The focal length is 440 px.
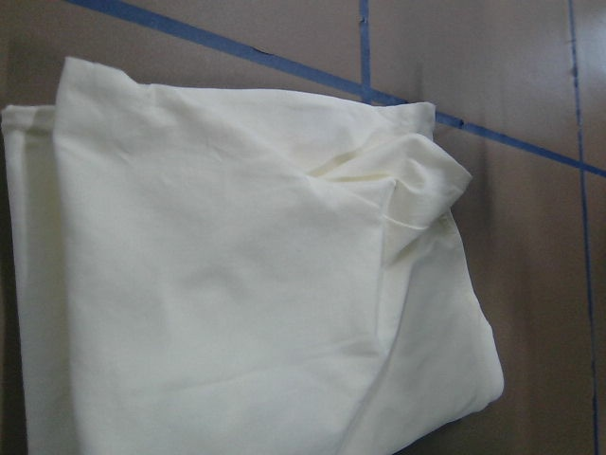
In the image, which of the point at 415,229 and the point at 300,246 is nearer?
the point at 300,246

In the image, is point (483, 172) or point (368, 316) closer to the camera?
point (368, 316)

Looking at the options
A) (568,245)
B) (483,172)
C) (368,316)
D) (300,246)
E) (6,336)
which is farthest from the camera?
(568,245)

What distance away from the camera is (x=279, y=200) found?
263mm

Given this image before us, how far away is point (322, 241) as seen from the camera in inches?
11.15

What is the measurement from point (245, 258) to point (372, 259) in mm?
103

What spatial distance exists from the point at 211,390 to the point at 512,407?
0.34 meters

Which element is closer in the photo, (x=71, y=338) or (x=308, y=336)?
(x=71, y=338)

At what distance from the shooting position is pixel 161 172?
0.740 ft

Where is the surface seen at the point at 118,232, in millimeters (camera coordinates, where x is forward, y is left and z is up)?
(210, 88, -1)

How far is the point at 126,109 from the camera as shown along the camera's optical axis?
8.55 inches

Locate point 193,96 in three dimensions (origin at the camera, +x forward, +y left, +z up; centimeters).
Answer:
(24.2, 6.0, 7.4)

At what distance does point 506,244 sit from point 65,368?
1.337 feet

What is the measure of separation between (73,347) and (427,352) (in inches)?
10.42

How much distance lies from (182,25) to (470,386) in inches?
13.97

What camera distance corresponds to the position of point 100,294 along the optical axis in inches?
8.00

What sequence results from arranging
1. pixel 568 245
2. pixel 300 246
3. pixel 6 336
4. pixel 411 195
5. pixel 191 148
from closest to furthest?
pixel 6 336 < pixel 191 148 < pixel 300 246 < pixel 411 195 < pixel 568 245

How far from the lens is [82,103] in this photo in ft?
0.68

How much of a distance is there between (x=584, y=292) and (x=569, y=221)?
0.307 feet

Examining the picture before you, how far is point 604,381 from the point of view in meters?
0.57

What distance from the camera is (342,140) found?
12.20 inches

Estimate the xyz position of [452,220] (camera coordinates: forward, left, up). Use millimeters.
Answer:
(389, -131, 9)

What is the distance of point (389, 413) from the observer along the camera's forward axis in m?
0.32
